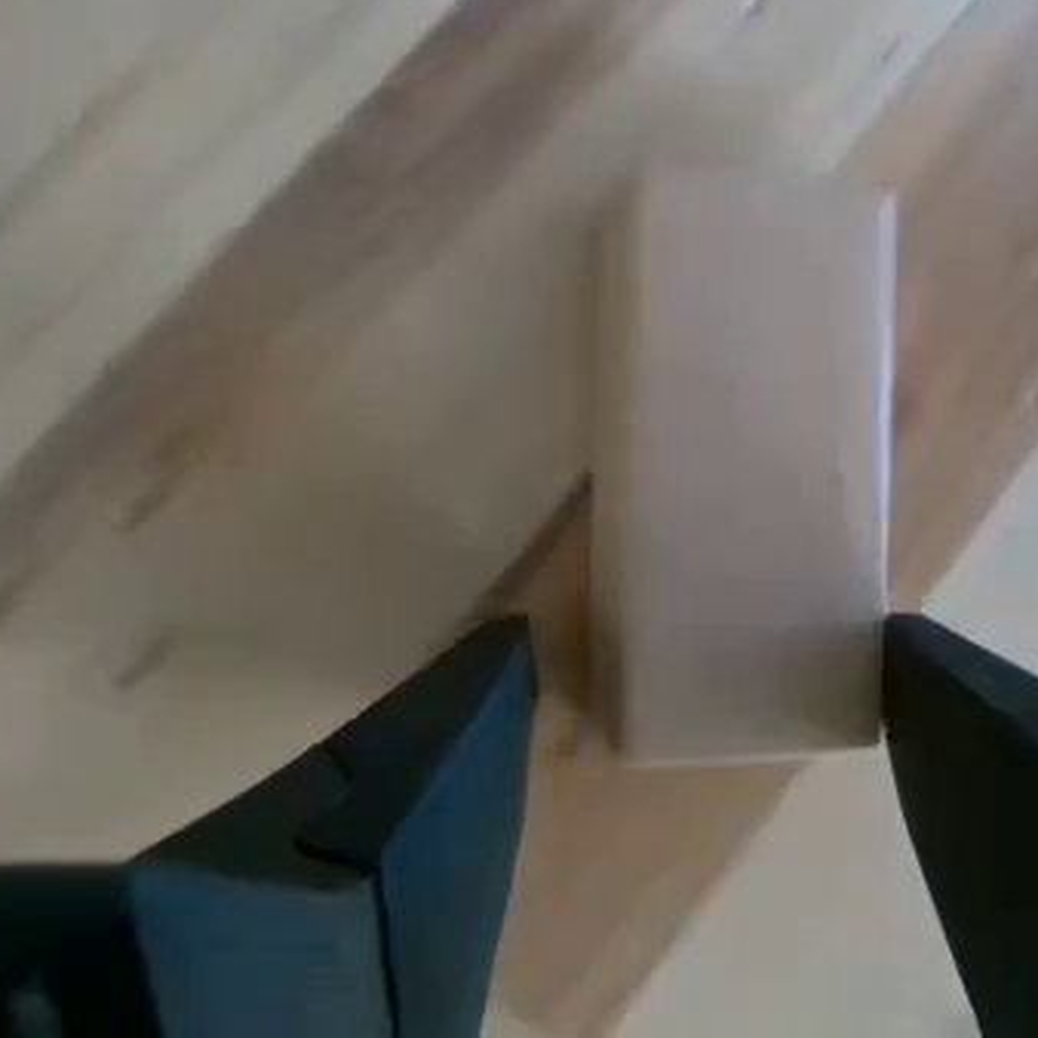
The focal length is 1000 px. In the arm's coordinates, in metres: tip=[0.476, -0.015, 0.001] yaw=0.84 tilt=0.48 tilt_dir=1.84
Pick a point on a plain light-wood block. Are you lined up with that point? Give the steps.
Plain light-wood block: at (741, 456)
Going straight down, the gripper lands at: (721, 657)
Offset right in the picture ≈ -0.001 m
Offset up in the picture ≈ 0.022 m
Picture right, in the arm's axes = (cos(yaw), sin(yaw)) = (cos(0.84), sin(0.84)) = (0.667, 0.745)
Picture up, in the arm's axes = (-sin(yaw), cos(yaw)) = (-0.745, 0.667)
Move = offset right × picture right + offset up × picture up = -0.001 × (0.667, 0.745) + 0.022 × (-0.745, 0.667) = (-0.017, 0.014) m
Target = tip + move = (0.476, -0.015) + (-0.017, 0.014) = (0.459, -0.001) m
Length of the move = √((-0.017)² + 0.014²) = 0.022 m
Lined up (within 0.02 m)? 0.022 ≥ 0.02, so no
